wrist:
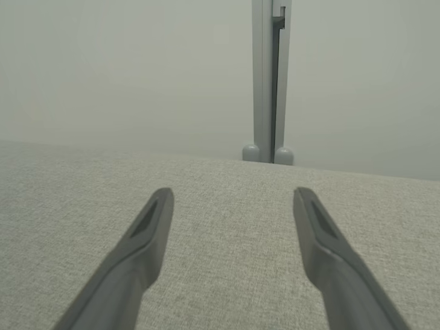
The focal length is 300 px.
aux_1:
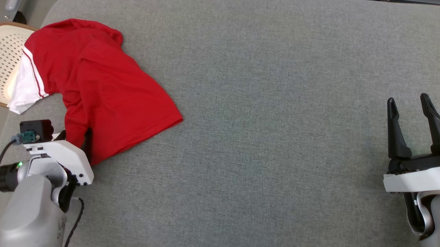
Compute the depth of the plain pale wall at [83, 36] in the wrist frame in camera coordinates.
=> 25.9 in or so.
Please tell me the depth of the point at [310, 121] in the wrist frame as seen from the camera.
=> Maybe 23.1 in.
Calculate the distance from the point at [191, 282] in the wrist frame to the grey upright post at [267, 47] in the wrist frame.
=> The distance is about 19.4 in.
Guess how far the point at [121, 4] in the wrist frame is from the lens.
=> Close to 23.5 in.
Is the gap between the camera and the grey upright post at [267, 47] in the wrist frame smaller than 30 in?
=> Yep.
